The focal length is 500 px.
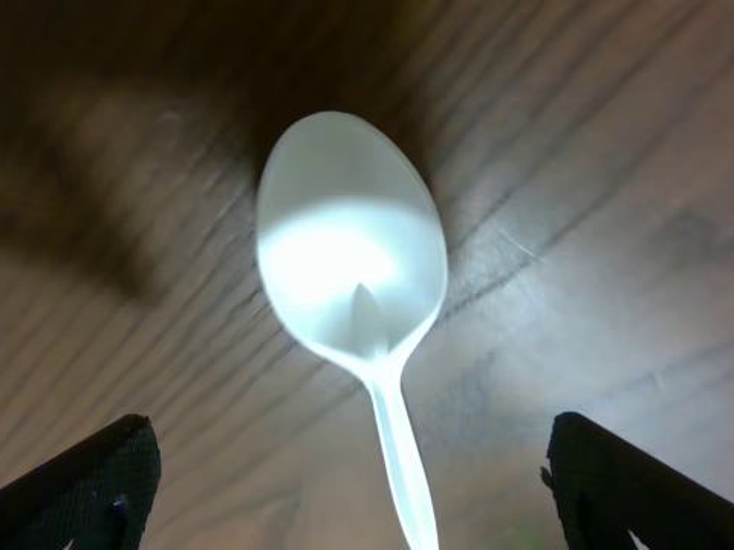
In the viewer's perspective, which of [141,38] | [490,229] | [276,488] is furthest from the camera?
[276,488]

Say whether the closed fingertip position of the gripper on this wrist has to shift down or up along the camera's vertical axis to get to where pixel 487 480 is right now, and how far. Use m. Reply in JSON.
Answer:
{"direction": "down", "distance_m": 0.028}

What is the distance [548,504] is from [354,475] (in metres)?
0.067

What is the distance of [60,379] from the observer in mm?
117

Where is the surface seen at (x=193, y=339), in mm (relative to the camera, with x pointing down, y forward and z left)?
(15, 115, 41)

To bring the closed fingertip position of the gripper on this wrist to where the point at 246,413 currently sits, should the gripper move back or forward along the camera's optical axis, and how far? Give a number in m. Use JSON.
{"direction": "forward", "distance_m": 0.034}

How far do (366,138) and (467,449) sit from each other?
9.8 cm

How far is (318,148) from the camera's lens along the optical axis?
0.091 meters

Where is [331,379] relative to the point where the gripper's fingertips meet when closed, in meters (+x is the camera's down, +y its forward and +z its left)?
(-0.008, 0.031, 0.005)

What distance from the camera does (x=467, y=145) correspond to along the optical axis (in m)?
0.099

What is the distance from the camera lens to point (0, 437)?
0.124m

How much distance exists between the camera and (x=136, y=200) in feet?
0.316

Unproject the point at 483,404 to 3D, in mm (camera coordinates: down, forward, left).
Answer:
(35, 136, -32)

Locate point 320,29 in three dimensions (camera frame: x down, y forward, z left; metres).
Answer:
(-0.042, 0.085, 0.008)

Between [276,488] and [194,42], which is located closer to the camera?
[194,42]

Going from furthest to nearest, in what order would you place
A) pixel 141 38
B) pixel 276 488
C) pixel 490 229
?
pixel 276 488 > pixel 490 229 > pixel 141 38

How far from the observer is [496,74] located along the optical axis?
9.2cm

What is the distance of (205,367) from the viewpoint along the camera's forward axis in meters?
0.119

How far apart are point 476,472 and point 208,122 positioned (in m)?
0.123

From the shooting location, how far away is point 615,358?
0.435ft

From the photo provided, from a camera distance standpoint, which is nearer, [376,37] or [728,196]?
[376,37]

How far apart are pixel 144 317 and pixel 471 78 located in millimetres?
85

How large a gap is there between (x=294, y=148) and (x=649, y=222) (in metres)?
0.080

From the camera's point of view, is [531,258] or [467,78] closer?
[467,78]

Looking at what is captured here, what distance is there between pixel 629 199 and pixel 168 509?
0.488 feet

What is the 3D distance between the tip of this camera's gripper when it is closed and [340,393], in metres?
0.034

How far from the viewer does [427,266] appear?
105mm
